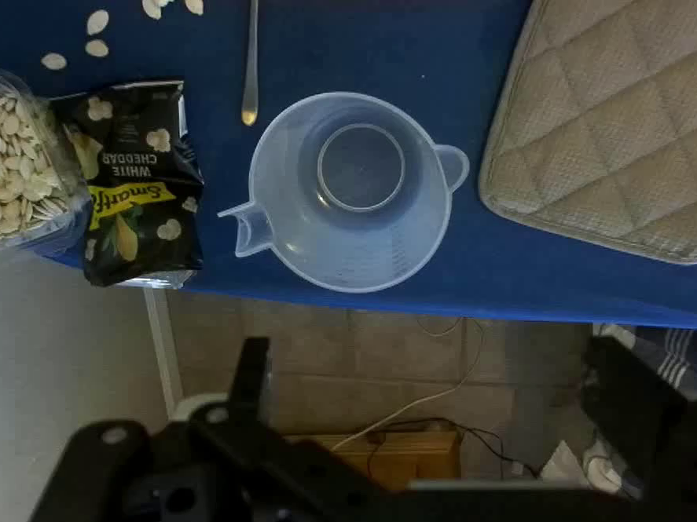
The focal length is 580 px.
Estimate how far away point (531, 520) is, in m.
0.089
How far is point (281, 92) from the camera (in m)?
0.476
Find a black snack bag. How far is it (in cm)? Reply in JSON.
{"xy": [122, 120], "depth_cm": 47.3}
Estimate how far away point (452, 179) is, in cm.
36.8
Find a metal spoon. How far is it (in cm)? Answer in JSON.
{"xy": [248, 112], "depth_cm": 48.3}
